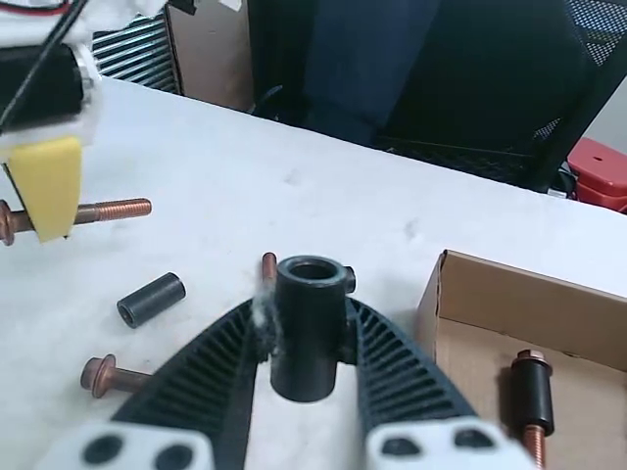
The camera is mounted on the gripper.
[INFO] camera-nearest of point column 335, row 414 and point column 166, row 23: point column 335, row 414
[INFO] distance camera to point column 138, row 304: 242 millimeters
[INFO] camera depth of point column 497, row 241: 375 millimeters
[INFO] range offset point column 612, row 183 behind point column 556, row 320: 1019 millimeters
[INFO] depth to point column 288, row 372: 121 millimeters
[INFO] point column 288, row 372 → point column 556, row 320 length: 213 millimeters
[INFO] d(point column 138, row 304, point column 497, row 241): 283 millimeters
